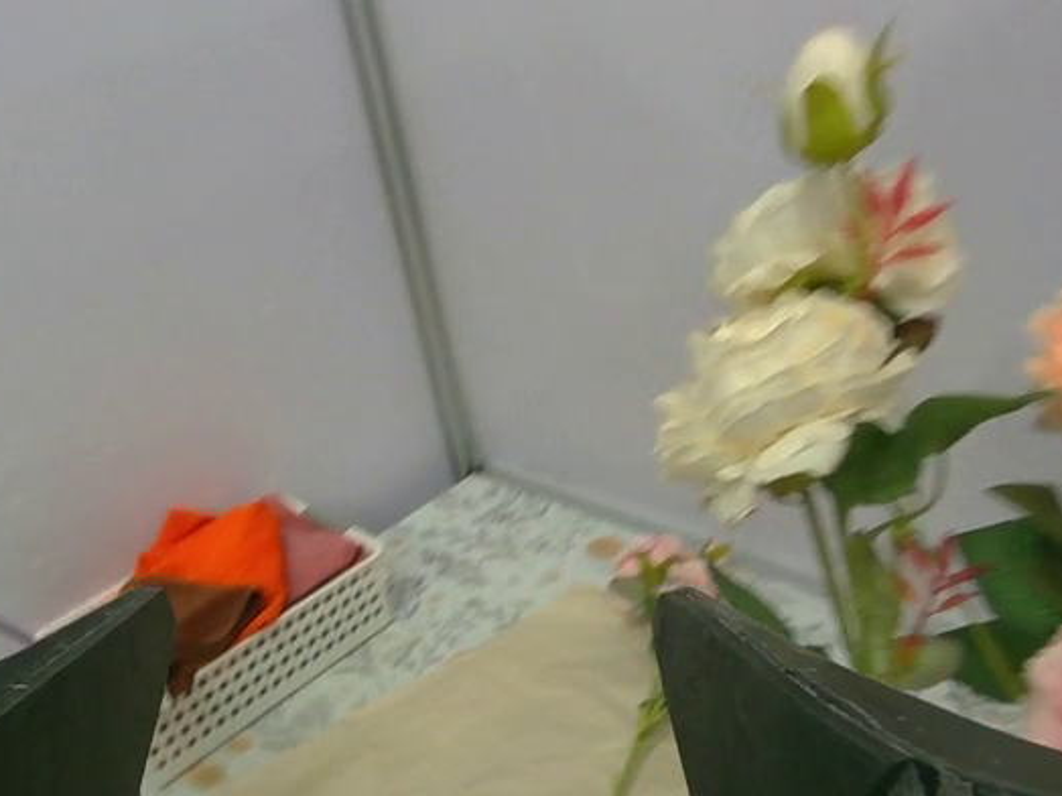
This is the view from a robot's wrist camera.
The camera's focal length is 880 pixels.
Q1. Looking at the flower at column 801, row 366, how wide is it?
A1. I'd say 7.2 cm.

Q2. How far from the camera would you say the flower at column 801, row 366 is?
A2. Somewhere near 23.7 cm.

